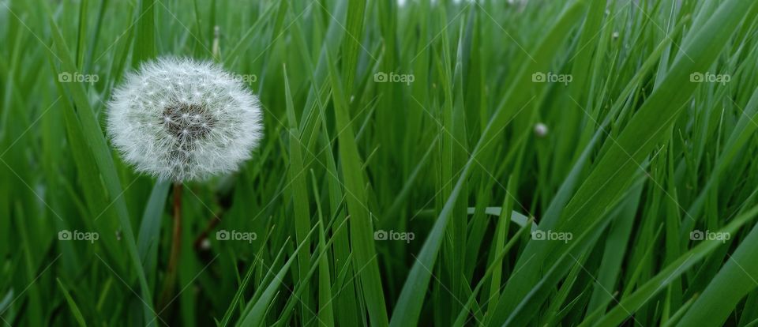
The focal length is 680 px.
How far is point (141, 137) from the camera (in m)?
0.195
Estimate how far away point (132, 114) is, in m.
0.199
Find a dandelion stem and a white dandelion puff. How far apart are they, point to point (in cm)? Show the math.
Dandelion stem: pixel (174, 249), depth ≈ 20.1 cm
White dandelion puff: pixel (183, 120), depth ≈ 19.5 cm
Difference across the image ≈ 3.8 cm
Depth difference = 20.1 − 19.5 = 0.6 cm
Distance = √(difference across the image² + depth difference²) = √(3.8² + 0.6²) = 3.8 cm
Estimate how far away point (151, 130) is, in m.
0.196
